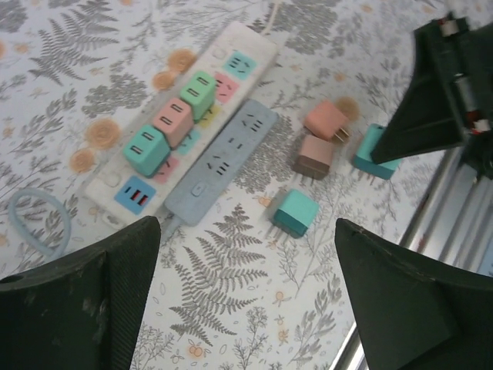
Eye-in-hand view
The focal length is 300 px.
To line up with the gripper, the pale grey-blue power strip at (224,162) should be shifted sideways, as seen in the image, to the right.
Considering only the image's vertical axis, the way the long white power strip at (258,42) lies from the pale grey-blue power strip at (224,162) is up.
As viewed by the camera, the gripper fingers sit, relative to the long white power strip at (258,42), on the left.
